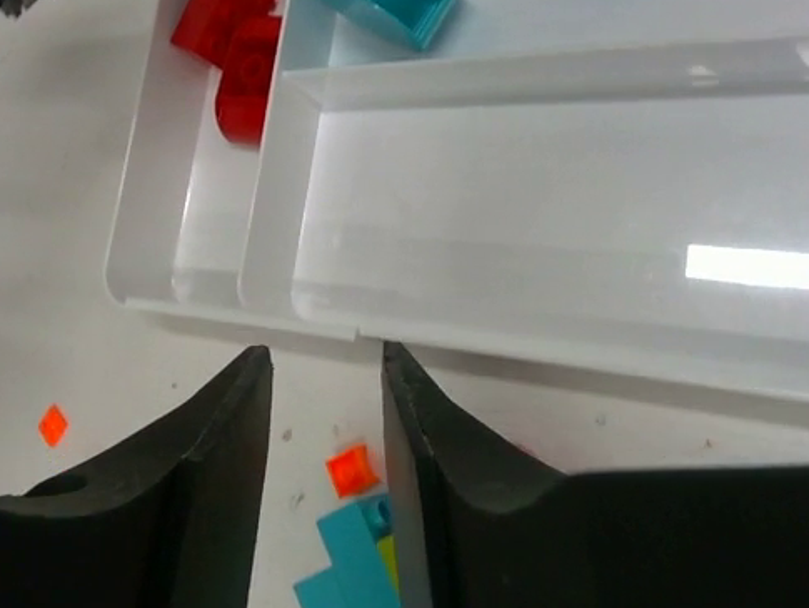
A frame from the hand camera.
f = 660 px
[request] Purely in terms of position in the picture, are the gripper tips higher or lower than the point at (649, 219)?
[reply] lower
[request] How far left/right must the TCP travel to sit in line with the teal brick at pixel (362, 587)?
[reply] 10 millimeters to the right
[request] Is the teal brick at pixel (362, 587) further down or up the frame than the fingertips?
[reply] down
